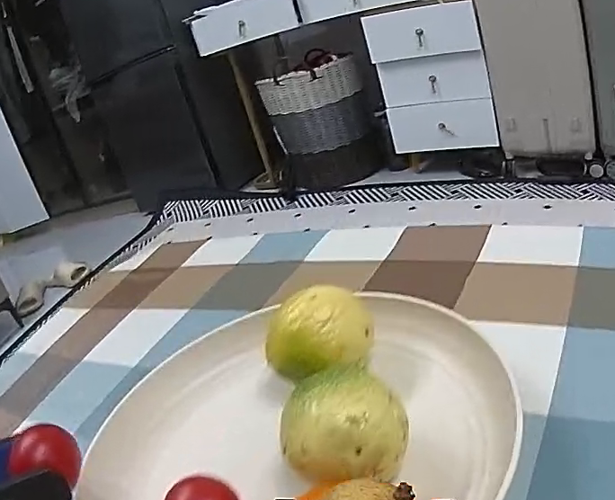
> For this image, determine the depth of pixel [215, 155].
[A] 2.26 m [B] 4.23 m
A
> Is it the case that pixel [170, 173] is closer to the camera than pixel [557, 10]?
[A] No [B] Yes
A
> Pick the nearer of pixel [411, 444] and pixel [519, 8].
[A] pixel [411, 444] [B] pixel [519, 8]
A
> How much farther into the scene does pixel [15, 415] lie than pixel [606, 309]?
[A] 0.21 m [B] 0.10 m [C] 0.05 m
B
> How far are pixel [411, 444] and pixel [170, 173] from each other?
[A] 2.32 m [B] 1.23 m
A
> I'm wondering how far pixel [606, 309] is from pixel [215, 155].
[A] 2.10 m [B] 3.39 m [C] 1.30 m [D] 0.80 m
A
